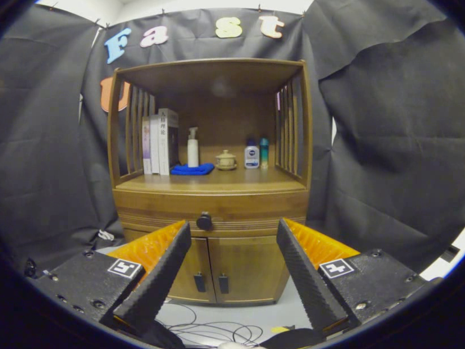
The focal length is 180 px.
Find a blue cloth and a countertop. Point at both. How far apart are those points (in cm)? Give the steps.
Blue cloth: at (192, 169), depth ~ 68.3 cm
Countertop: at (231, 179), depth ~ 60.1 cm
Gap across the image ~ 15.4 cm
Depth gap = 68.3 - 60.1 = 8.2 cm
Total distance = sqrt(gap across the image**2 + depth gap**2) = sqrt(15.4**2 + 8.2**2) = 17.4 cm
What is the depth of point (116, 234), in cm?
106.0
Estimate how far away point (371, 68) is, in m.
0.597
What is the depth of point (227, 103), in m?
0.804
